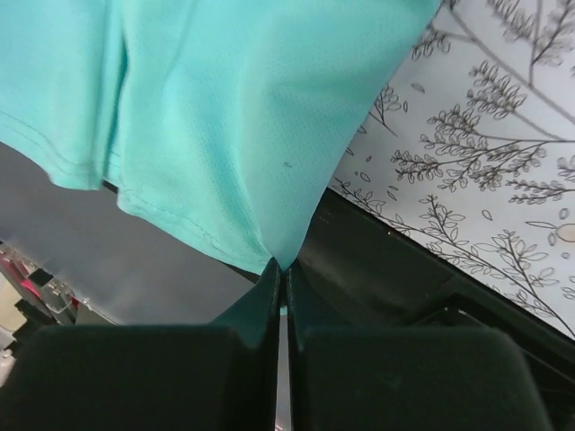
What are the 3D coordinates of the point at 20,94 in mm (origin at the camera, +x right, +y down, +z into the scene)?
(-138, -64, 179)

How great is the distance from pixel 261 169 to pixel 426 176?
0.214 ft

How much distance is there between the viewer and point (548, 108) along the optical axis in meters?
0.104

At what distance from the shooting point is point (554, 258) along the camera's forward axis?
0.136 metres

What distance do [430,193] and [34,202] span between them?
0.413m

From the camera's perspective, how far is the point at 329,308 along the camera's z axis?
9.1cm

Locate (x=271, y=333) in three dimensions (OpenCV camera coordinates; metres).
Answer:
(-0.003, 0.023, 0.072)

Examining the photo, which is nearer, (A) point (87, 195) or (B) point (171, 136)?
(B) point (171, 136)

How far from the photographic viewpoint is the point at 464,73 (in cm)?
10.8

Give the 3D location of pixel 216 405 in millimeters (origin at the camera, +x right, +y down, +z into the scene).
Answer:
(-7, 17, 33)

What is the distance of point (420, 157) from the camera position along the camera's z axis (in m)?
0.134

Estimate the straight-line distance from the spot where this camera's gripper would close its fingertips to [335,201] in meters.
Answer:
0.043

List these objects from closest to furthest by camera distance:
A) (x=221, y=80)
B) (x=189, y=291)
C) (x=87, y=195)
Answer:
1. (x=221, y=80)
2. (x=87, y=195)
3. (x=189, y=291)

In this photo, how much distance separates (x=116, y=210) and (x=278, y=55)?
236mm

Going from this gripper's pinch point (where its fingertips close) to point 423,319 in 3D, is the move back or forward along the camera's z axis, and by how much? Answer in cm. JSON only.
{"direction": "forward", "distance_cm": 4.7}

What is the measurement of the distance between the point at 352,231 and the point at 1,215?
21.26 inches

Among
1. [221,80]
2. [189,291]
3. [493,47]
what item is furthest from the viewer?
[189,291]

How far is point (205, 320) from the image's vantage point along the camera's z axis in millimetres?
375

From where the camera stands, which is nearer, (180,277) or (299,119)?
(299,119)

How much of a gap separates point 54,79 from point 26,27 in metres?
0.024

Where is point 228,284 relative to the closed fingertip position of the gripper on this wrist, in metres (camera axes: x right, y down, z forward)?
(-0.047, 0.034, 0.138)

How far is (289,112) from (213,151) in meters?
0.042

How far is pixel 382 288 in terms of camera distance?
19.9cm

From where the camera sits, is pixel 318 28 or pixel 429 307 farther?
pixel 429 307

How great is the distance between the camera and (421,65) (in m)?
0.112

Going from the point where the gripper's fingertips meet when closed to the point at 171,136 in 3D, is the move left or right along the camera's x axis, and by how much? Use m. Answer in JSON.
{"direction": "left", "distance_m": 0.048}

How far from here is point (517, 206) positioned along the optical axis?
129mm
